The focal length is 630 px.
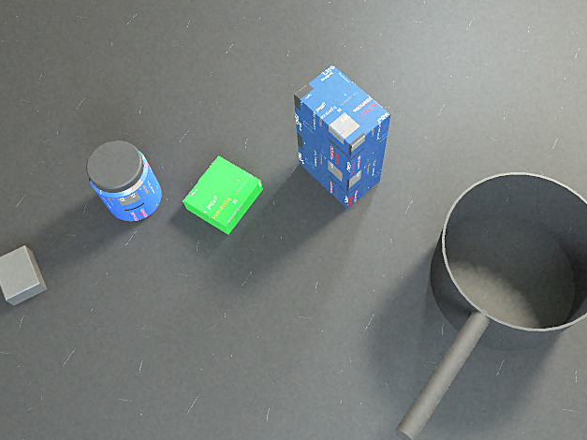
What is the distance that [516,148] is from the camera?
91.5cm

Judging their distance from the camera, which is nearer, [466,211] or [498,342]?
[498,342]

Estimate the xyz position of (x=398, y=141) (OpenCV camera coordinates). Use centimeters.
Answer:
(15.5, -11.5, 92.9)

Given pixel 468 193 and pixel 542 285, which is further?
pixel 542 285

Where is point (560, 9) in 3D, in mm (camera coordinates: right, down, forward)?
(435, -343, 1015)

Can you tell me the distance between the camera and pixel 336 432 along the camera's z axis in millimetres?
769

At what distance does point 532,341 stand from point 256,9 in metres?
0.67

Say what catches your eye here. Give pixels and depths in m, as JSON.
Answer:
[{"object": "block", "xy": [19, 275], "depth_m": 0.843}, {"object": "pot", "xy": [512, 273], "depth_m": 0.834}, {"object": "box", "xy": [223, 195], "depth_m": 0.874}]

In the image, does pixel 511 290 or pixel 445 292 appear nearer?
pixel 445 292

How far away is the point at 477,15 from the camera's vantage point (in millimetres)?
1018

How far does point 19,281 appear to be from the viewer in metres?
0.84

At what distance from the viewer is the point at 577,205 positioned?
2.515 ft

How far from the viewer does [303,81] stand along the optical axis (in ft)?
3.21

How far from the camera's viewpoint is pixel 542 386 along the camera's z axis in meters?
0.78

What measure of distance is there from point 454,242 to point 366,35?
1.237 feet

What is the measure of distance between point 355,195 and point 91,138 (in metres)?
0.40

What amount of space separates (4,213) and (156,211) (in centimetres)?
21.5

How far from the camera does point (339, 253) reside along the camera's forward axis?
0.86 m
